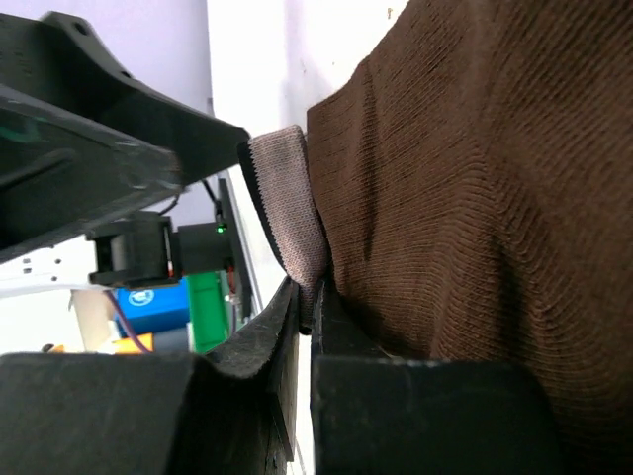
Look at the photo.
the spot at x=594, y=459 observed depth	2.4 in
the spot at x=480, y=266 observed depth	2.8 in
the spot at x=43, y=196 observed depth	5.1 in
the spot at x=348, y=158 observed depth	4.7 in
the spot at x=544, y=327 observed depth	2.5 in
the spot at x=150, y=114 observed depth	7.3 in
